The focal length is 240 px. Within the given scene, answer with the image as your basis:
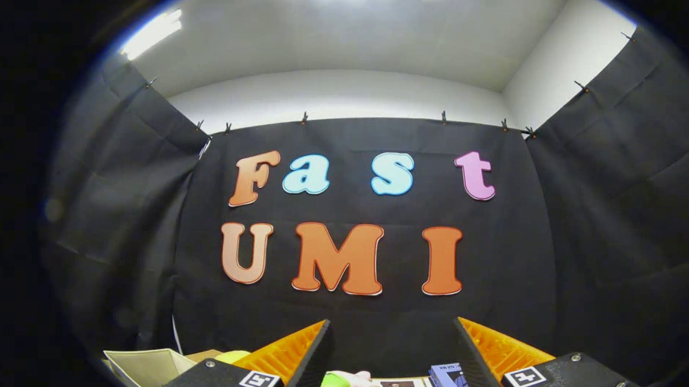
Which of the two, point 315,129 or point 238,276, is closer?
point 238,276

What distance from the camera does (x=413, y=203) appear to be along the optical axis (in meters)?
0.98

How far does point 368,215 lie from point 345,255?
214 millimetres

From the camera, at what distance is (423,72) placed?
196.5 cm

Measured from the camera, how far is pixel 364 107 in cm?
168.7

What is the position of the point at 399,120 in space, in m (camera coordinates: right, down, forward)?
(0.288, -0.477, 1.265)

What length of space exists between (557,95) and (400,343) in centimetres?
206.2

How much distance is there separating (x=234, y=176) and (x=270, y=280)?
706 mm

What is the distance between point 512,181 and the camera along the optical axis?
3.094 ft

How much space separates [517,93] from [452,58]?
724 mm

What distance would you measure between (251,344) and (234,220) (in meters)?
0.66

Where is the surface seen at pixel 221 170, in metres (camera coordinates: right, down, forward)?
(-0.746, -0.179, 1.297)

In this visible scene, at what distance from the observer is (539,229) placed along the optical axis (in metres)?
0.79

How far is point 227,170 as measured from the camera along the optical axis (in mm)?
1291

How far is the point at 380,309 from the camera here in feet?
2.52

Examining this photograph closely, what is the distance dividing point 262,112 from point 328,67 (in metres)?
0.87

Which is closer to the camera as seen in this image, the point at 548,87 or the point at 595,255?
the point at 595,255

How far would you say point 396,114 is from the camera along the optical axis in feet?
5.34

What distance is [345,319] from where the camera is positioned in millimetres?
769

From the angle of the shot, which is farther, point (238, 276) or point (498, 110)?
point (498, 110)

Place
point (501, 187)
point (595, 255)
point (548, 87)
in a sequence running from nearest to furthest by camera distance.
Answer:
1. point (595, 255)
2. point (501, 187)
3. point (548, 87)

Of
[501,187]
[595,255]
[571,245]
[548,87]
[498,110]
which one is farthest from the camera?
[498,110]

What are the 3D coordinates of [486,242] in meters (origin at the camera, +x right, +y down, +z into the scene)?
(0.577, 0.223, 0.830)
